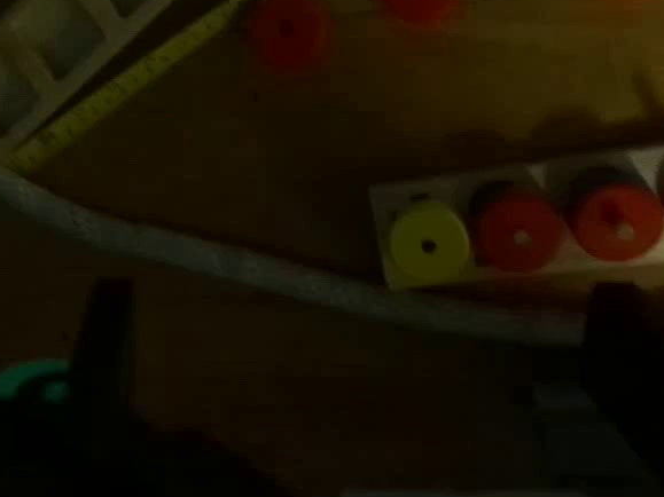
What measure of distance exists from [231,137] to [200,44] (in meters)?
0.052

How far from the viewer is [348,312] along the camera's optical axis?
460 millimetres

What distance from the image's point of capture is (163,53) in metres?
0.427

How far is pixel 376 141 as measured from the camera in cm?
43.0

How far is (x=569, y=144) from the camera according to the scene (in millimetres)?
419

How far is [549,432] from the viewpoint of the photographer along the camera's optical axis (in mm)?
447

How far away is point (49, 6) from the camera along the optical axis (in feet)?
1.397

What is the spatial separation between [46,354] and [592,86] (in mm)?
341

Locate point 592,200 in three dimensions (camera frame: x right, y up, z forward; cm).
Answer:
(11.4, 2.2, 39.7)

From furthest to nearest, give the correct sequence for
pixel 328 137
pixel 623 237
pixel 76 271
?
pixel 76 271 > pixel 328 137 > pixel 623 237

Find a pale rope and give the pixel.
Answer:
[202, 258]

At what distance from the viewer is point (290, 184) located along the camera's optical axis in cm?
44.4

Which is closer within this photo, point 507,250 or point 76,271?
point 507,250

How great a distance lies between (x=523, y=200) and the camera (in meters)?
0.398

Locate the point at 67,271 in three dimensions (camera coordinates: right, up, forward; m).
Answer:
(-0.156, -0.014, 0.483)

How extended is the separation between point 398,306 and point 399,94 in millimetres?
108

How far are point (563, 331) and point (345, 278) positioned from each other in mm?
108

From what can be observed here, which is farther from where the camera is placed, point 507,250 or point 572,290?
point 572,290
